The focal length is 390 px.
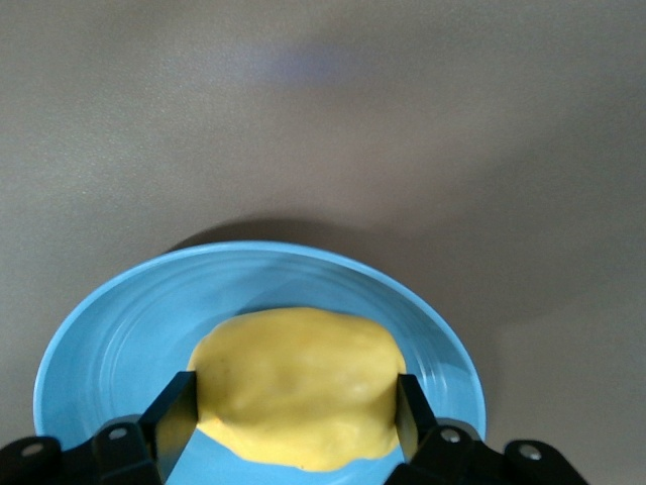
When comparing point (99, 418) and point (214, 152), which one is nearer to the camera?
point (214, 152)

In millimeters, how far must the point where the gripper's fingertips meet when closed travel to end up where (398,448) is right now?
71

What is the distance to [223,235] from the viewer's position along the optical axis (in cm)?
17.0

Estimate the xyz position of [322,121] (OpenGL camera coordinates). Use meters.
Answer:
(-0.001, 0.048, -0.154)

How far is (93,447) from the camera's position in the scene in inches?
4.13

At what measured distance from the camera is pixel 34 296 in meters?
0.18

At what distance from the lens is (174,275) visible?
6.37 inches

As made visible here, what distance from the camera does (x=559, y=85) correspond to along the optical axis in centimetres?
14.8

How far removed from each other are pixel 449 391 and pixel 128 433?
13.3 cm

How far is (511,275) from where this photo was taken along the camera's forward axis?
0.17 m

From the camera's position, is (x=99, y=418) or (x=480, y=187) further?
(x=99, y=418)

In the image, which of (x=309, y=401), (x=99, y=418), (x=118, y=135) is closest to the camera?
(x=309, y=401)

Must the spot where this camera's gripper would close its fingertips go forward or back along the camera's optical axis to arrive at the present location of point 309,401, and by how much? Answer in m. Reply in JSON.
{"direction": "back", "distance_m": 0.029}

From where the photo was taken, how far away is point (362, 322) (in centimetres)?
15.0

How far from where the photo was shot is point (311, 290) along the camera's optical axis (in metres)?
0.16

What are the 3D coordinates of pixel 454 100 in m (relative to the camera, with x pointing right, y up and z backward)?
(0.050, 0.056, -0.151)

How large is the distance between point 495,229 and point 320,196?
3.01 inches

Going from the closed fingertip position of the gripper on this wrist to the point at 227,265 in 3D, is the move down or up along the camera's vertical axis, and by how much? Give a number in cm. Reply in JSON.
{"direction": "up", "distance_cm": 5.1}

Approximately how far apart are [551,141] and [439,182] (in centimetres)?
4.6

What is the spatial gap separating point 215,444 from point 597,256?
20.3cm

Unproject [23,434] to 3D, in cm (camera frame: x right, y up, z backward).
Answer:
(-16.5, -10.4, -21.2)

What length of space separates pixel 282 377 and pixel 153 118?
11.2 centimetres

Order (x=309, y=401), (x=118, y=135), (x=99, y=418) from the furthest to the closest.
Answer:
(x=99, y=418) → (x=118, y=135) → (x=309, y=401)

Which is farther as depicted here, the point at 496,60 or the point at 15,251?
the point at 15,251

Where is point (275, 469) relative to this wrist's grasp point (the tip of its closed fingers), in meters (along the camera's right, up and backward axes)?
(-0.016, -0.060, -0.042)

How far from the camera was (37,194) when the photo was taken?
0.17 m

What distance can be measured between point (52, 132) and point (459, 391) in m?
0.20
